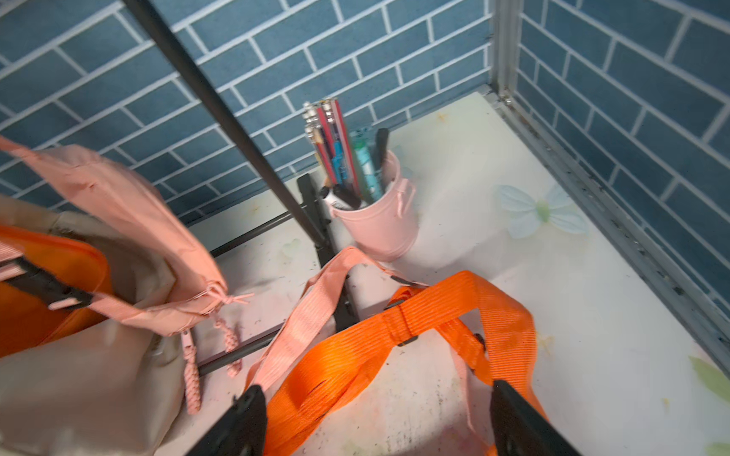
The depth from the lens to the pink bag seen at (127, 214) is 0.344 m.
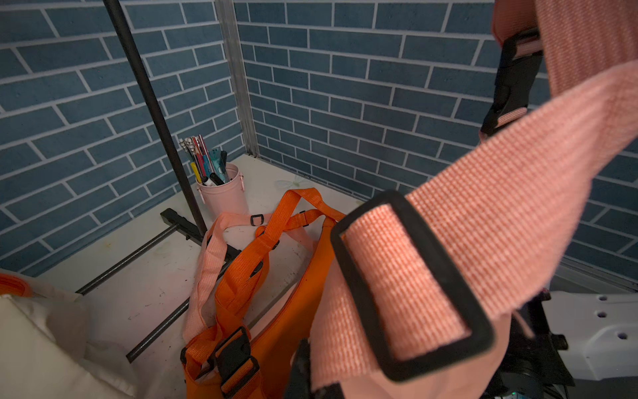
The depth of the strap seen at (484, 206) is 0.060 m.
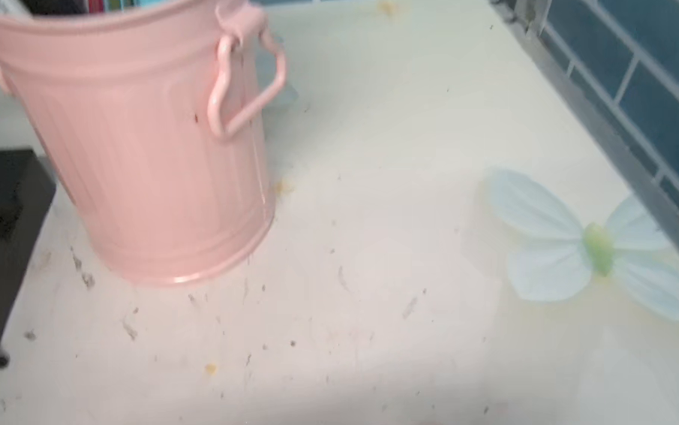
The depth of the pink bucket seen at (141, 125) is 0.173 m.
